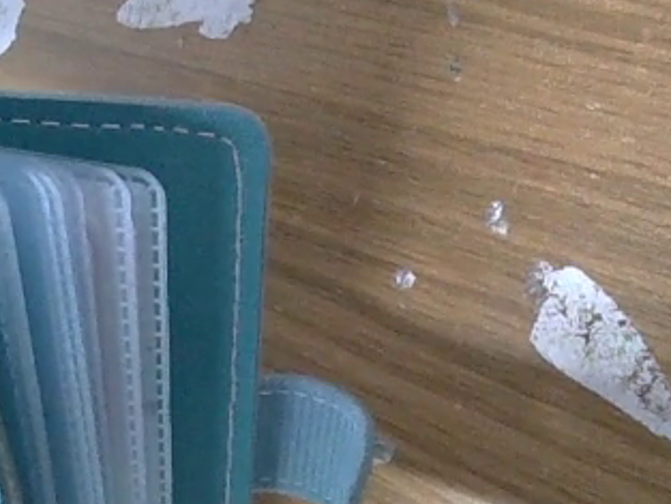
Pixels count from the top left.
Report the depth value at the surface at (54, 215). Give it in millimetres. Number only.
80
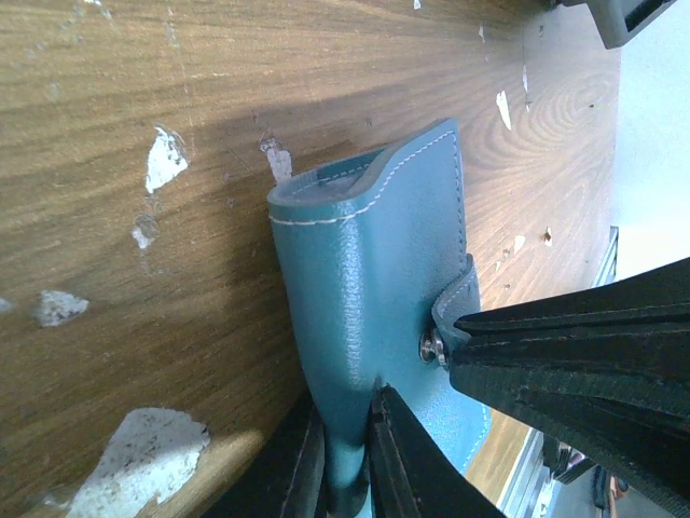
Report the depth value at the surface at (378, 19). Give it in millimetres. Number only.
104
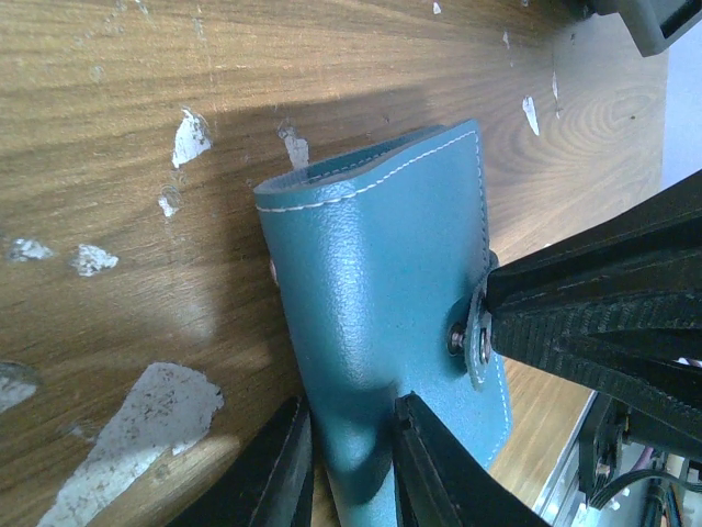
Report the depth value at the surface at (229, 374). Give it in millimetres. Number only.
83
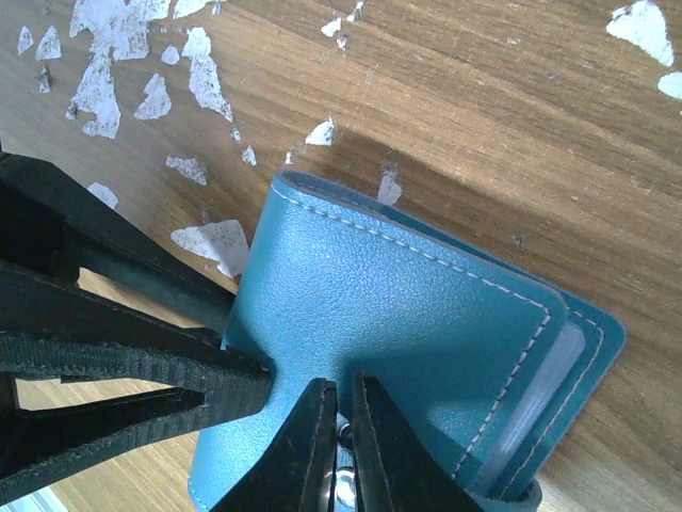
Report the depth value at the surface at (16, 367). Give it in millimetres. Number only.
75
